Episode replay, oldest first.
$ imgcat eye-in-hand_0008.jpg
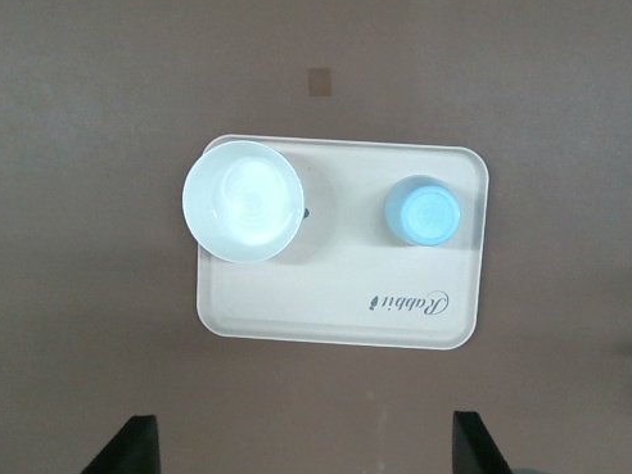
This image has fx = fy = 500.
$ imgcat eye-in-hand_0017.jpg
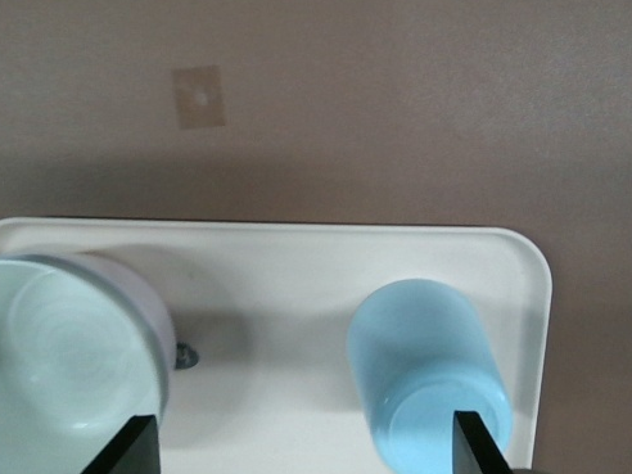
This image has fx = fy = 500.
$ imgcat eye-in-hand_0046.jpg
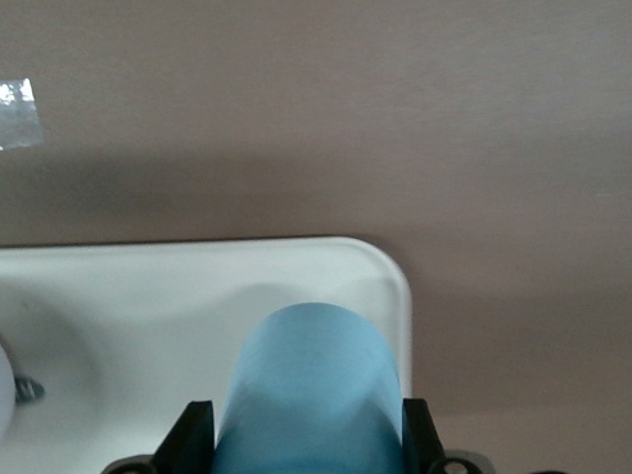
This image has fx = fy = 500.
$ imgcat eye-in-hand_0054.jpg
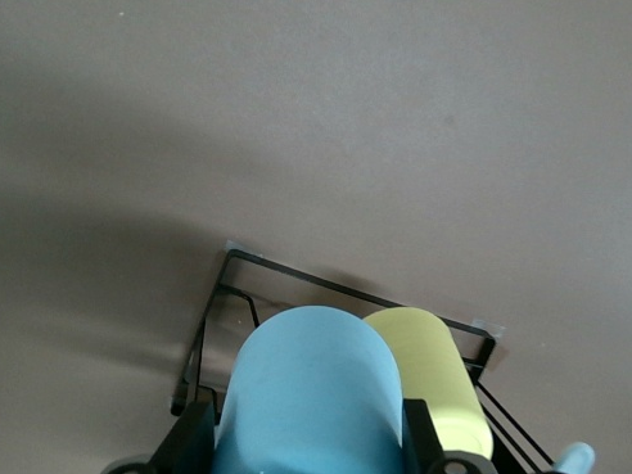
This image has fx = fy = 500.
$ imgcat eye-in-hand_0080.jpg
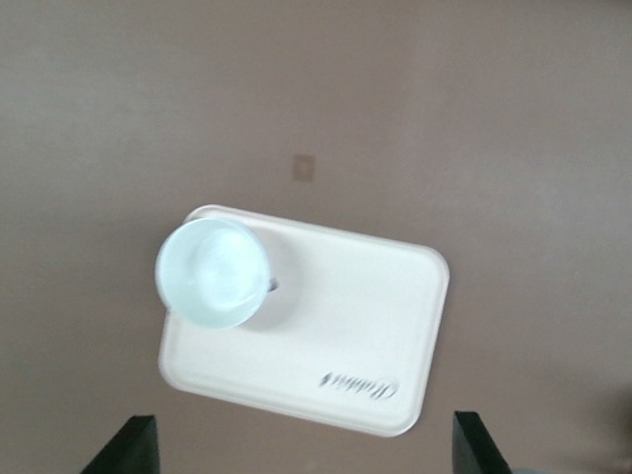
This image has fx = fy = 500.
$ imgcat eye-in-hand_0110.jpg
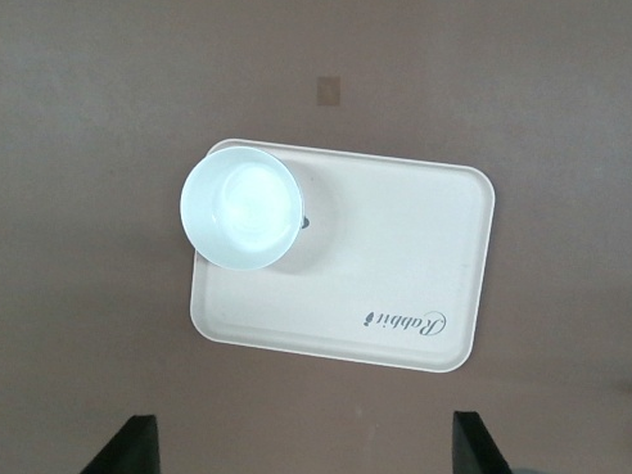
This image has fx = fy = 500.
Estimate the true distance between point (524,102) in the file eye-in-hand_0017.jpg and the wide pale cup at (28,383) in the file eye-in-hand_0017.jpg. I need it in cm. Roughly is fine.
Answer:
29 centimetres
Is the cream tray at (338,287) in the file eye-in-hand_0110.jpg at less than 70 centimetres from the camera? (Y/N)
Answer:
Y
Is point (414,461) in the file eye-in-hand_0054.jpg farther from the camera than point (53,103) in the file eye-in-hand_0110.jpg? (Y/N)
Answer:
N
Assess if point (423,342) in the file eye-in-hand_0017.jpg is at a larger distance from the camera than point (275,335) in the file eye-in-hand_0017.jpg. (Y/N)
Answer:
N
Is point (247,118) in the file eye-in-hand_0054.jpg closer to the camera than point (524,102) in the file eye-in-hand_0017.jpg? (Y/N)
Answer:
N
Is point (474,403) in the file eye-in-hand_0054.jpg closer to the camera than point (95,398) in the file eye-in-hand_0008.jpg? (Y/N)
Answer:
Y
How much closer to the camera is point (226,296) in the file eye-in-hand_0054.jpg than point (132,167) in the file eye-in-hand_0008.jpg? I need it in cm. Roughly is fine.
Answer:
18 centimetres
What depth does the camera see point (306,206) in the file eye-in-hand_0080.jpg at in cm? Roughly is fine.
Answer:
57 centimetres
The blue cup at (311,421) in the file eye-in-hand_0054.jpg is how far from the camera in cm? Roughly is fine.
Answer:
13 centimetres
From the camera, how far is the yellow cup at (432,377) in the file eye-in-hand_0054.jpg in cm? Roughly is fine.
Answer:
28 centimetres
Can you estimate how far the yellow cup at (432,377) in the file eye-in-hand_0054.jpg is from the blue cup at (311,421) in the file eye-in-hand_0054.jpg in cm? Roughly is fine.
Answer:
16 centimetres
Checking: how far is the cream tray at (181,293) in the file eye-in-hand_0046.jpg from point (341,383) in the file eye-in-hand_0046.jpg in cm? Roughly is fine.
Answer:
12 centimetres
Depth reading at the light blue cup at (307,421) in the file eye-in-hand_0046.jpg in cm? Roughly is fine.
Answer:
13 centimetres
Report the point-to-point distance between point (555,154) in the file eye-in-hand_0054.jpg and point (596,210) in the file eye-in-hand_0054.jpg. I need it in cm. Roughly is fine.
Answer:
7 centimetres
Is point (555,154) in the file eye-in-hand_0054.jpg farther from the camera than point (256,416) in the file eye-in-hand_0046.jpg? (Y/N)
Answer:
Y
